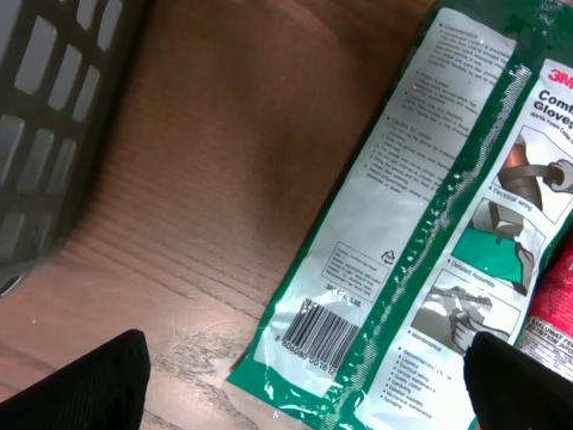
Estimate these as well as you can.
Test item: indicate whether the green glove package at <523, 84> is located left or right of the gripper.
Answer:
right
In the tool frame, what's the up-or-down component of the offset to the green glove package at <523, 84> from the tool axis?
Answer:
up 4.2 centimetres
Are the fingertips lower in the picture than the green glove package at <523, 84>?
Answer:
yes
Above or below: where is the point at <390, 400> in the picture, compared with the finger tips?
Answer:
below
